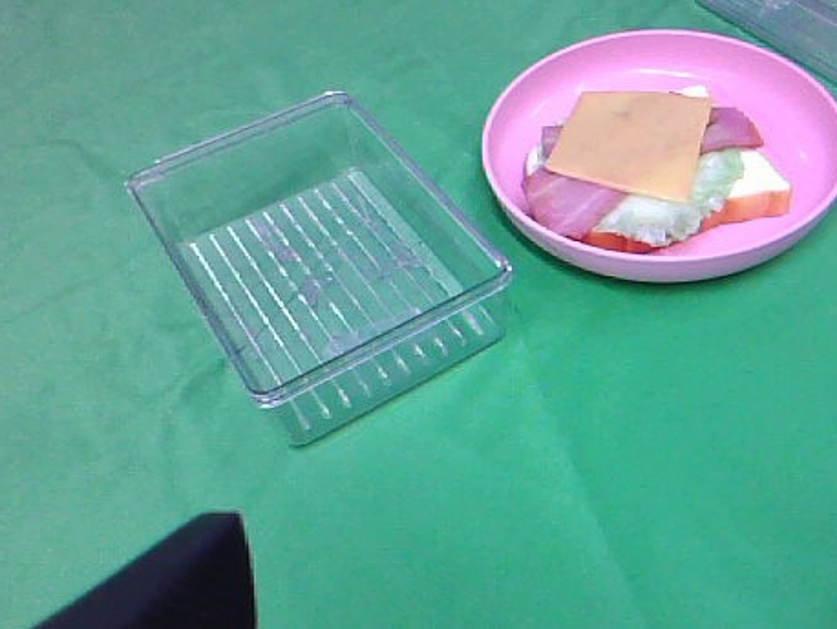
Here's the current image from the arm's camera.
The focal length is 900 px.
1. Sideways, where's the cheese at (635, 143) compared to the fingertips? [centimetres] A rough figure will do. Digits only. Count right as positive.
+6
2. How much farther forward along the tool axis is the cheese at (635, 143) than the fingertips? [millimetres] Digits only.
413
